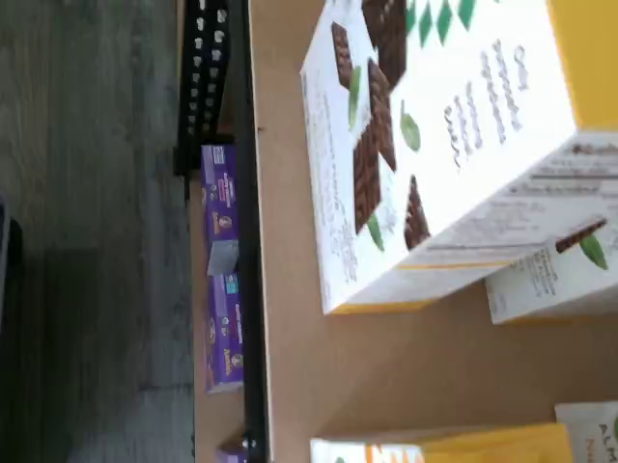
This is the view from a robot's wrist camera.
How far back from the lens is the small box seen at (588, 434), in inches? Reply in plain English.
Its depth is about 11.2 inches.
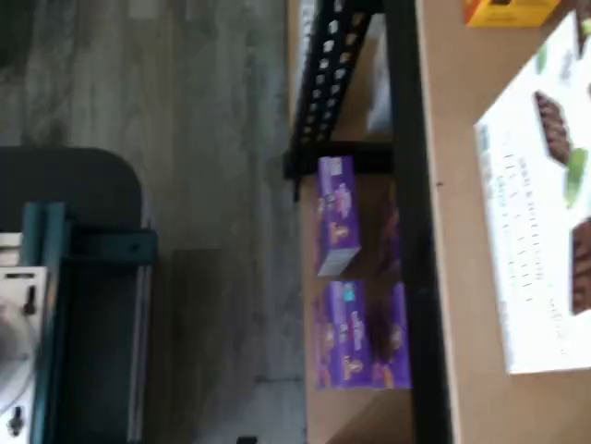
How far back from the lens is the tan shelf board seen at (461, 139), in inches? Reply in plain English.
Its depth is about 13.0 inches.
